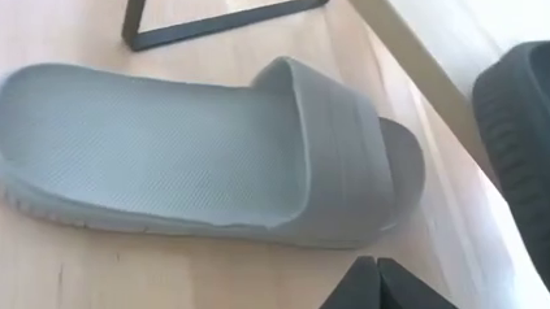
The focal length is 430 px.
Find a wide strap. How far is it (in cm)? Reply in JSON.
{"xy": [345, 214], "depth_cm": 23.8}
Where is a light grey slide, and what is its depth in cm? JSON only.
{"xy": [271, 160], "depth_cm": 24.8}
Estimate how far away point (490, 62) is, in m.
0.178
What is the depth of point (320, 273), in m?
0.266
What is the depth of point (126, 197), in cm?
20.1
